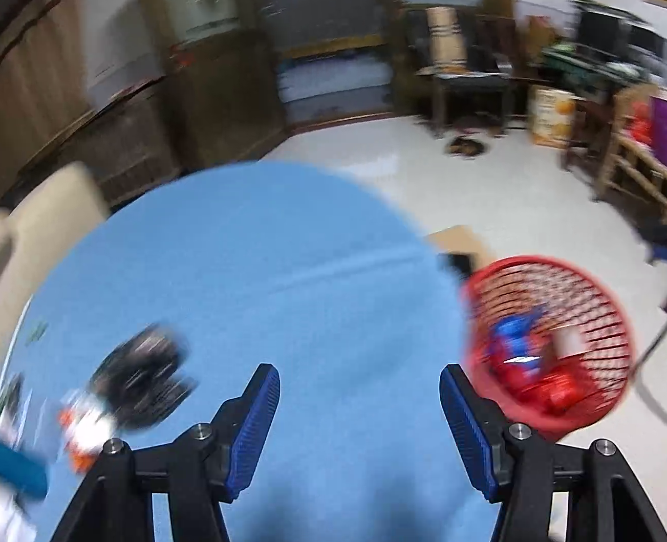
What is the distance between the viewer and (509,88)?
1.633 m

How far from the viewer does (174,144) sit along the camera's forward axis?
1.837 meters

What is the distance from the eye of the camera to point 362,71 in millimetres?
2346

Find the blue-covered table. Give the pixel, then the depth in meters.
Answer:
(265,271), 0.373 meters

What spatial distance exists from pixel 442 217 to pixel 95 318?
1.311 m

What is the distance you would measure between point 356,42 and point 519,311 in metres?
2.533

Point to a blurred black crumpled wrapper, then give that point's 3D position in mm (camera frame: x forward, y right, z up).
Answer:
[140, 378], at (259, -196, -104)

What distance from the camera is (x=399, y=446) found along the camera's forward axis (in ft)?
0.685

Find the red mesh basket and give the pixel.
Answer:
(608, 327)

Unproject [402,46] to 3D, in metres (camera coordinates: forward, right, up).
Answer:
(1.954, 0.491, 1.767)

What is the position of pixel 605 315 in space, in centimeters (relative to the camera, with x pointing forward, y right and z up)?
(28.0, 33.8, -5.0)

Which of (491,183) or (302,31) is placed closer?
(491,183)

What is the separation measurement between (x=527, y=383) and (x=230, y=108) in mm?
2123

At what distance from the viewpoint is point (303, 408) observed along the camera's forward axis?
24.6 centimetres

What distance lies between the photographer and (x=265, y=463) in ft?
0.708

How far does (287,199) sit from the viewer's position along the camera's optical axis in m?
0.477

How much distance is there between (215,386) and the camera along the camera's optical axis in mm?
273

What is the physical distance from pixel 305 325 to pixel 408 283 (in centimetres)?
11.3

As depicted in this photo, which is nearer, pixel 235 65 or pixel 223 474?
pixel 223 474
